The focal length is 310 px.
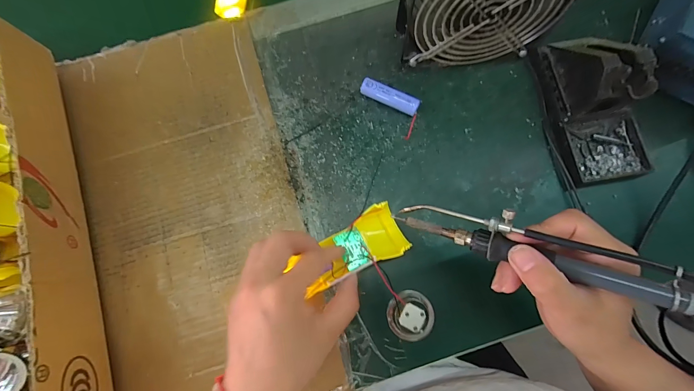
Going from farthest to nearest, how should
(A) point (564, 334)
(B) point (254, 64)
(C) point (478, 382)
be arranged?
(B) point (254, 64)
(C) point (478, 382)
(A) point (564, 334)

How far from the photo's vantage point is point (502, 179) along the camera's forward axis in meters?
0.33

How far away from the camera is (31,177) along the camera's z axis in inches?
10.14

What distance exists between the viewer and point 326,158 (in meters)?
0.34

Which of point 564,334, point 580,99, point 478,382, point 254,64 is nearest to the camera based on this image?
point 564,334

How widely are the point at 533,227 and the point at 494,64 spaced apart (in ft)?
0.69

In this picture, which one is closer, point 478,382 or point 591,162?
point 478,382

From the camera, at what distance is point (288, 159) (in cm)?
33.6

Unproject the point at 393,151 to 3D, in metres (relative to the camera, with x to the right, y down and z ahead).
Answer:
(0.051, -0.048, 0.339)

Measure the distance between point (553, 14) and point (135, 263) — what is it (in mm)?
452

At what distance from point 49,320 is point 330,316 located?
0.21 meters

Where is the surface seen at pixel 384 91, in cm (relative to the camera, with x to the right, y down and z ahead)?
(4.0, -10.9, 33.2)

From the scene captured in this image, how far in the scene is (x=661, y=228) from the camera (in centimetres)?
37.0

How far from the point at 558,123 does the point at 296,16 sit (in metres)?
0.31

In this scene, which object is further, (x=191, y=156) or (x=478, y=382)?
(x=191, y=156)

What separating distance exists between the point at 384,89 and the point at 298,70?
0.10 m

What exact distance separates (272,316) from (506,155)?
11.00 inches

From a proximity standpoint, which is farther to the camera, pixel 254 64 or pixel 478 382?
pixel 254 64

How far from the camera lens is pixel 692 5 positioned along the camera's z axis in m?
0.26

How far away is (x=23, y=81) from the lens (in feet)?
0.93

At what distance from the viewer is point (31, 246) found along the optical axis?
236 millimetres

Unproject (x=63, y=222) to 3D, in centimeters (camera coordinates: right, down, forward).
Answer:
(-25.1, 2.4, 27.9)

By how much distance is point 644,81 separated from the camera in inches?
10.38
